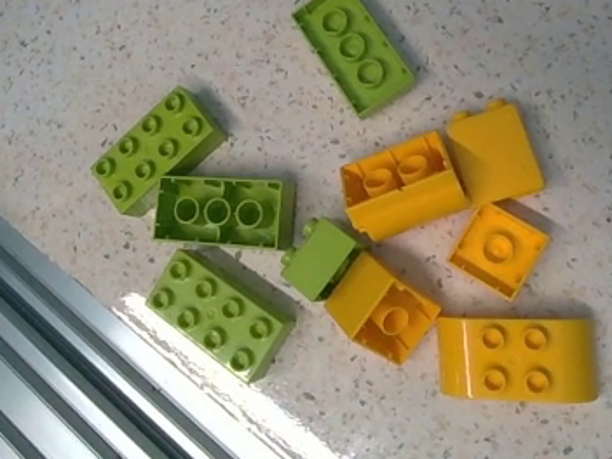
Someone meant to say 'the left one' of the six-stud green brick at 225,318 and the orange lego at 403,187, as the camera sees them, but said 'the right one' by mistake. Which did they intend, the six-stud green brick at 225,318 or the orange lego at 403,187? the six-stud green brick
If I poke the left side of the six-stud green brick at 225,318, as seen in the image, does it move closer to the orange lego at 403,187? yes
